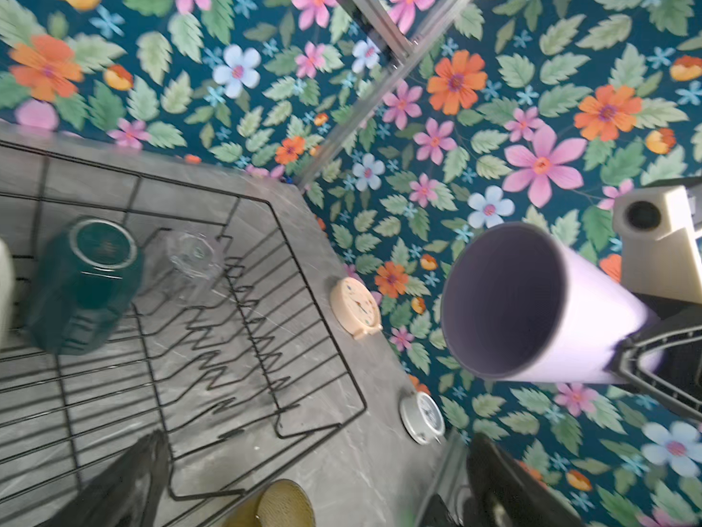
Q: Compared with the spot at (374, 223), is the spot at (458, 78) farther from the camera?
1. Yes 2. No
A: 2
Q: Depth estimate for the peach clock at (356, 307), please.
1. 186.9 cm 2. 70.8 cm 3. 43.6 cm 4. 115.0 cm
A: 2
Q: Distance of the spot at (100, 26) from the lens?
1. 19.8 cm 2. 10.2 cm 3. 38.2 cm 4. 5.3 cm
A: 3
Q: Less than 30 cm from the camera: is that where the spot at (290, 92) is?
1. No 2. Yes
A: 1
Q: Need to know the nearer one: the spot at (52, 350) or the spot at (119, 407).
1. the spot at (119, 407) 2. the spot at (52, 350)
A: 2
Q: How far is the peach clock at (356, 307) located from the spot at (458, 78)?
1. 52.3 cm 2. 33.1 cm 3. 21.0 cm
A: 1
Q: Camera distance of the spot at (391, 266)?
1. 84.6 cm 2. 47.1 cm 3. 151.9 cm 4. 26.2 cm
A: 1
